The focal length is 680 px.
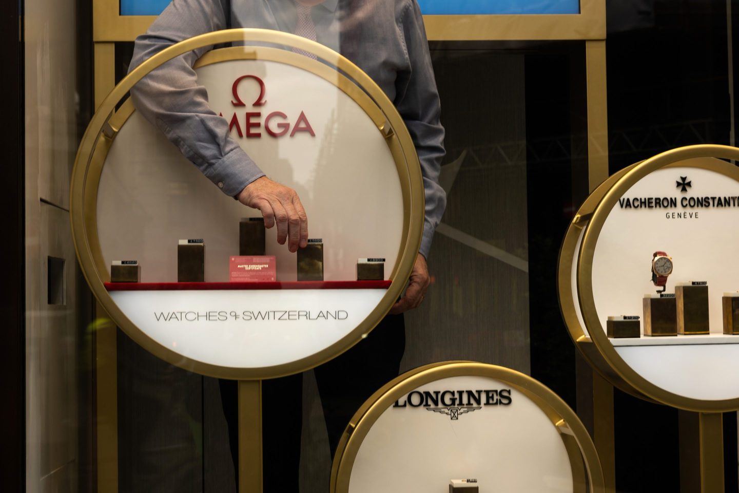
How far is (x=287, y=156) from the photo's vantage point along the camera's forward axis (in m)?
1.24

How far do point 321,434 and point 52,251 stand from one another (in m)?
0.65

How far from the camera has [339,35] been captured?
4.50ft

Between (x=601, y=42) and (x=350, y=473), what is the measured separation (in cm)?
105

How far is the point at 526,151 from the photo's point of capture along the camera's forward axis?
4.99ft

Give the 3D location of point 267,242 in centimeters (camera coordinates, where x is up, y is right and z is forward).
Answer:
(1, -18, 123)

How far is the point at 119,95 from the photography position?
1193mm

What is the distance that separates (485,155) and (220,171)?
61 centimetres

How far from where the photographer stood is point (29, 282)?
4.03 feet

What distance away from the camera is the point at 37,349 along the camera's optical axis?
4.13ft

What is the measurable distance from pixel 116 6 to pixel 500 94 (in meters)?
0.83

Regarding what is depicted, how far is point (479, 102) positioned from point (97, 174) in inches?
31.6

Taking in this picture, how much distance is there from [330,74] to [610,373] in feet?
2.60

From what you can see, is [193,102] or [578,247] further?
[578,247]

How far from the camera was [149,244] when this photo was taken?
3.95 feet

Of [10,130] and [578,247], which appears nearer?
[10,130]

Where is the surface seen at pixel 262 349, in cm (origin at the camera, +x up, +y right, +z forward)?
(-18, -18, 117)

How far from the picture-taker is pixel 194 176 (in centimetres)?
124

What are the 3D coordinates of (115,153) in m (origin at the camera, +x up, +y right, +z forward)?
(0.16, -0.45, 1.22)

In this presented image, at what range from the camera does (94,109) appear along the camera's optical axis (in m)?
1.43

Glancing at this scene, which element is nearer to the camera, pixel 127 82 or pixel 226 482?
pixel 127 82
